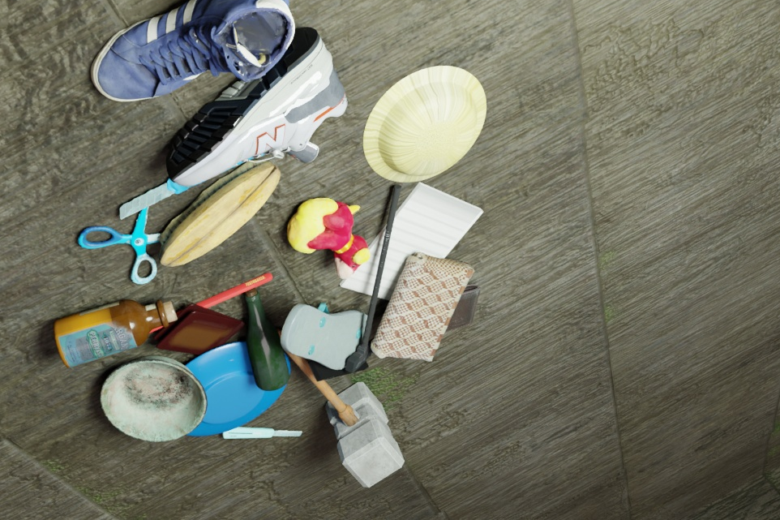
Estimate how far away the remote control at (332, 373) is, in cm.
122.6
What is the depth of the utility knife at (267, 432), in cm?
134.2
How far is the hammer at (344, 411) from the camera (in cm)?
124.8
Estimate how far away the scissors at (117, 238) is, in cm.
96.6
